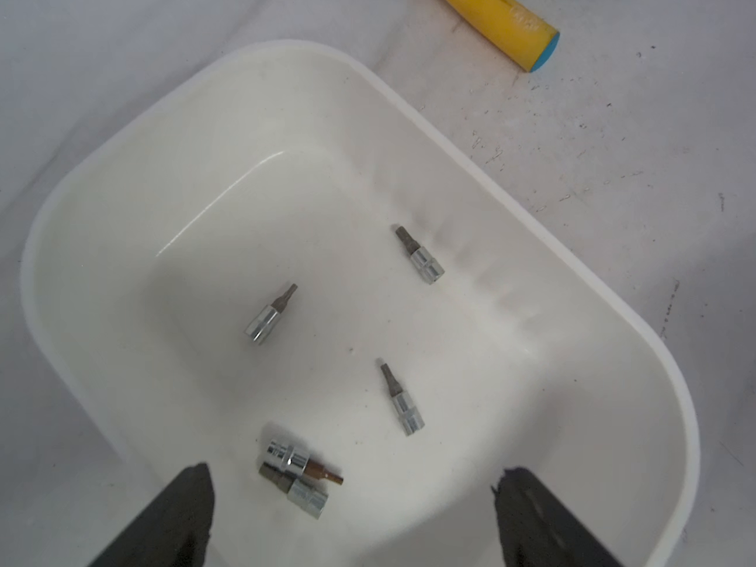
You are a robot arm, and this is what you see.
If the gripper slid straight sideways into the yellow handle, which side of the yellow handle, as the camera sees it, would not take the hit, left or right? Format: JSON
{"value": "right"}
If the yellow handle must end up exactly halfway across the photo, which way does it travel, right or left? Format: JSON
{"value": "left"}
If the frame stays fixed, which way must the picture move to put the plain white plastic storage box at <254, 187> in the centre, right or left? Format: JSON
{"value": "right"}
